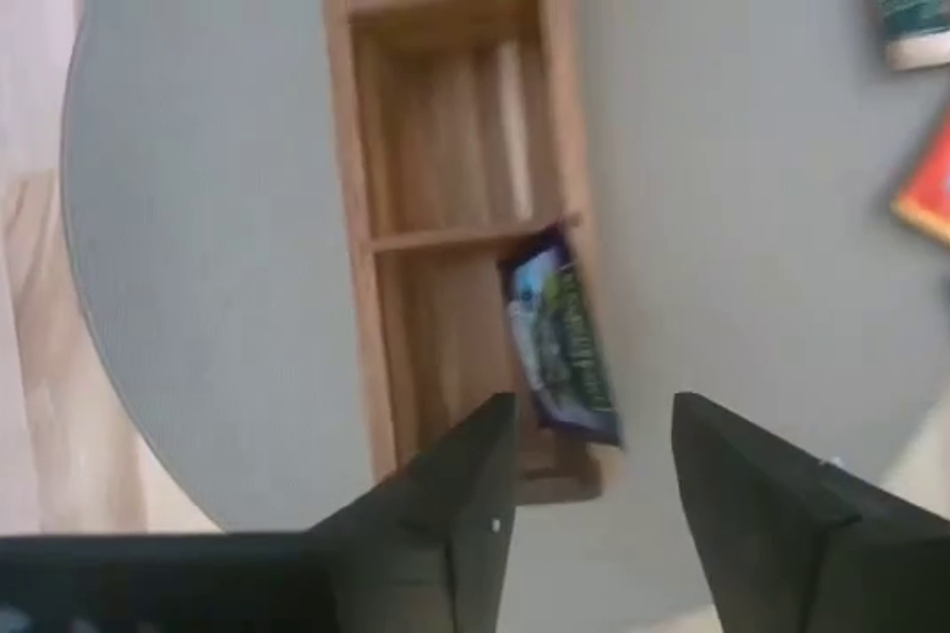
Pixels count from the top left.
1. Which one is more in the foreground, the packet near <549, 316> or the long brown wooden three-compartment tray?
The packet, by the look of it.
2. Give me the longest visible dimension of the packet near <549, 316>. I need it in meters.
I'd put the packet near <549, 316> at 0.063 metres.
